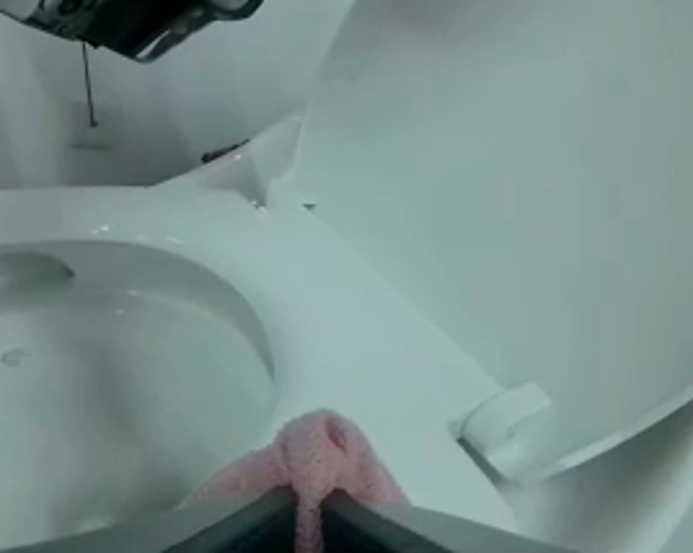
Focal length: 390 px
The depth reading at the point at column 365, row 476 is 91 mm.
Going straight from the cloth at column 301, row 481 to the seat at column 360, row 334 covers 118 mm.
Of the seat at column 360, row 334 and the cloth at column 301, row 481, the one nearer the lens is the cloth.
